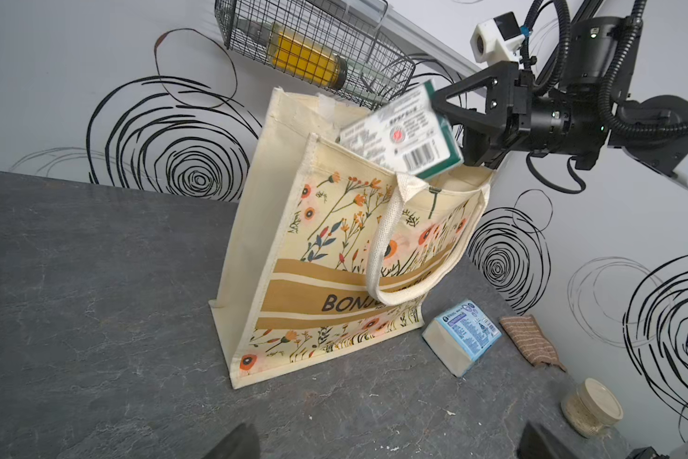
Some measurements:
[request] Range to the canvas bag at (349, 236) (centimeters)?
[reply] 32.9 centimetres
[request] how far left-right is the canvas bag at (349, 236) relative to the hand
Answer in centimeters.
[reply] left: 4.4 centimetres
